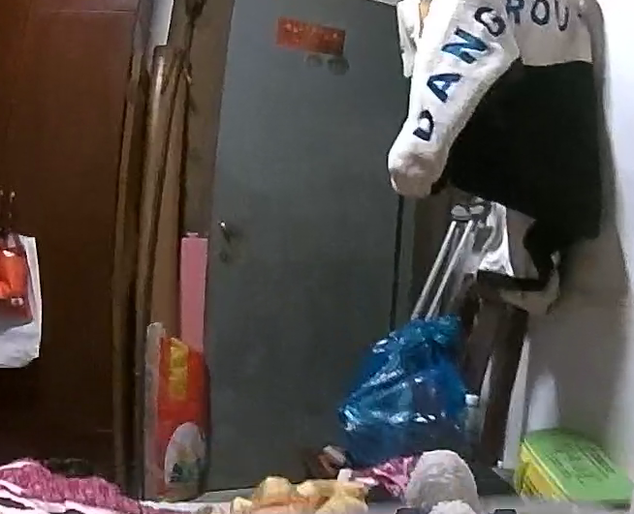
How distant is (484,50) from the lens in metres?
1.288

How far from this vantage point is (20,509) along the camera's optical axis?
1144 millimetres

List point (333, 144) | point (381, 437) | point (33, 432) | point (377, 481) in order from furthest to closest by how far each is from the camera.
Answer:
point (333, 144) → point (33, 432) → point (381, 437) → point (377, 481)

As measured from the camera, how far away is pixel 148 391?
8.303ft

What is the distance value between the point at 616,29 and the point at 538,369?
810 millimetres

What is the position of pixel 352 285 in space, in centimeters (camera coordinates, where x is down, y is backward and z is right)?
(11.0, -283.2, 13.8)

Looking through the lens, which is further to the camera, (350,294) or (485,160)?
(350,294)

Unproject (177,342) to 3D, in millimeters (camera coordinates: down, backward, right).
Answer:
(296, -2585, -508)

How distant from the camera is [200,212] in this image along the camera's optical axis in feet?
9.014

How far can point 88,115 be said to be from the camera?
2.316m

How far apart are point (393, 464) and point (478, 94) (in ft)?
2.445

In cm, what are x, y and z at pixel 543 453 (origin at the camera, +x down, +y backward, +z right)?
(37.5, -130.3, 43.1)

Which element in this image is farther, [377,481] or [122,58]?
[122,58]

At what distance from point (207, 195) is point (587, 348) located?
5.455ft

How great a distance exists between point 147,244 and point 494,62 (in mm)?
1690

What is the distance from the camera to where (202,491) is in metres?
2.582

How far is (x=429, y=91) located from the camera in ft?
4.315

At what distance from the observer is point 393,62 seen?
2830 millimetres

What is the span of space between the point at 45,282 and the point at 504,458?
1564 millimetres

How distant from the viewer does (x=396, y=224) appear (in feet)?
9.427

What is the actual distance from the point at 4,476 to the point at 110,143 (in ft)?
4.447

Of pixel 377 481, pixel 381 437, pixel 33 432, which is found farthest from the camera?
pixel 33 432

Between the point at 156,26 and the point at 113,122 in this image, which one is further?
the point at 156,26
